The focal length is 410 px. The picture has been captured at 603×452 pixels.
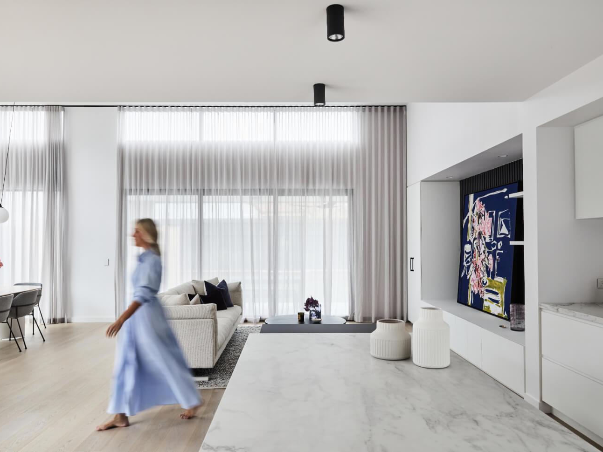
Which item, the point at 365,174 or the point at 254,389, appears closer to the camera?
the point at 254,389

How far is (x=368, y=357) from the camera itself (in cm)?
164

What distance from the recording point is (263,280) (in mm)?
6618

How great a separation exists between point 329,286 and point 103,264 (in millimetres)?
3662

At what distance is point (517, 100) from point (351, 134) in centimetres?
355

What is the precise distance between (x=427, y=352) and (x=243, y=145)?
565 centimetres

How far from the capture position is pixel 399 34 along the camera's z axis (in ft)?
7.33

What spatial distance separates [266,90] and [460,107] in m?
2.38

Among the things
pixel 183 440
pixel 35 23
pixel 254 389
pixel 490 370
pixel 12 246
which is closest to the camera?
pixel 254 389

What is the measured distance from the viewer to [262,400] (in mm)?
1216

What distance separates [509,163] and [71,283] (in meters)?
6.55

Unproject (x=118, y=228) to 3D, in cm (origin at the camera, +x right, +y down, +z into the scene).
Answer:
(-294, 3, 662)

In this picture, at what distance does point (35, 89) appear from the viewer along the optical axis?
121 inches

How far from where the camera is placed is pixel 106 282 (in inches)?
262

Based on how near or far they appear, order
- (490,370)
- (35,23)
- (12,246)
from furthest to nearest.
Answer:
(12,246)
(490,370)
(35,23)

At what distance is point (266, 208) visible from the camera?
6.65 meters

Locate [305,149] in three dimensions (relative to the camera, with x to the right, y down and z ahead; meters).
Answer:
(0.07, -1.24, 6.68)

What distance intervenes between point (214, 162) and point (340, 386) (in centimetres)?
576

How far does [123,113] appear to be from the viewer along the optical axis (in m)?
6.65

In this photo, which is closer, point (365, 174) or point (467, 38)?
point (467, 38)

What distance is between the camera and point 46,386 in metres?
3.84

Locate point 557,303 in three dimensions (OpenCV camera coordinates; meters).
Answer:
(1.91, 0.58, 3.09)

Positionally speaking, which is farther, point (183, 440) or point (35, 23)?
point (183, 440)
